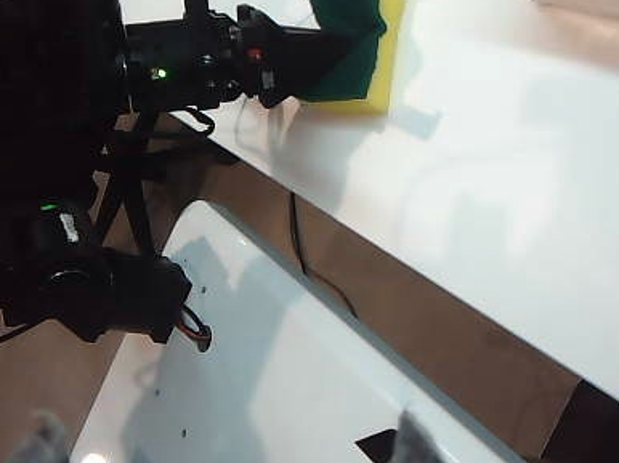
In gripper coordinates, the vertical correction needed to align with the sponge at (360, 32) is 0.111 m down.
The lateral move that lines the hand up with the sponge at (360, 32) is 0.038 m to the right.
